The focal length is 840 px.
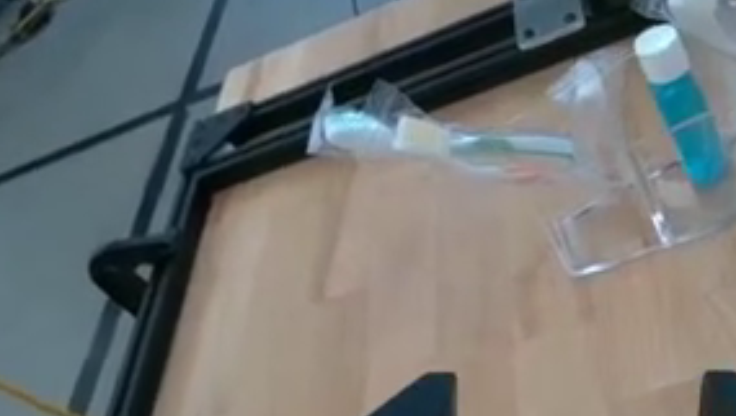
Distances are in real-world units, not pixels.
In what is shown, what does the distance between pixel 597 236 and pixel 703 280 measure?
72mm

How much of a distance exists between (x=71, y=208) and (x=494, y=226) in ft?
8.221

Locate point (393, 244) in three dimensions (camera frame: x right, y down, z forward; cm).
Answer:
(1.9, 2.4, 55.2)

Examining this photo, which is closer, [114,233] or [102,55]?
[114,233]

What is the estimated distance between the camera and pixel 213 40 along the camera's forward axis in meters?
3.153

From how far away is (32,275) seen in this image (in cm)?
263.8

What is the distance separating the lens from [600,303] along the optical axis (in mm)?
432

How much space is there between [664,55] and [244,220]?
14.56 inches

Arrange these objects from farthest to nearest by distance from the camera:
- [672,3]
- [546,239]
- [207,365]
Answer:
1. [207,365]
2. [546,239]
3. [672,3]

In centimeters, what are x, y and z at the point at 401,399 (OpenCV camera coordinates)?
(0.4, 2.2, 9.6)

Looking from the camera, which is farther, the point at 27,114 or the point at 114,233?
the point at 27,114

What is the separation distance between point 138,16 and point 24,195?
3.293ft

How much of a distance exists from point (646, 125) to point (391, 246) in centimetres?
18.1

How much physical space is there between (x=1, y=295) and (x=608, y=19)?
2.456 meters

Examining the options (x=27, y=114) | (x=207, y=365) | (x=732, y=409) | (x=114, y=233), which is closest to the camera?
(x=732, y=409)

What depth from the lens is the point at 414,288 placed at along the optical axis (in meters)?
0.513

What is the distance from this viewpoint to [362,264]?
55.3 cm

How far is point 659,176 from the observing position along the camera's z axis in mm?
467

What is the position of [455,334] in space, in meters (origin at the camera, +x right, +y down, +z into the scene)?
(0.051, 0.072, 0.471)

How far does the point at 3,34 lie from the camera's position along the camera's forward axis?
4263 mm

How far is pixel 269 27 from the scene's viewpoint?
117.44 inches

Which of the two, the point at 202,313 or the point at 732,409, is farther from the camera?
the point at 202,313

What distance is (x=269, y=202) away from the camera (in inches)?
25.86
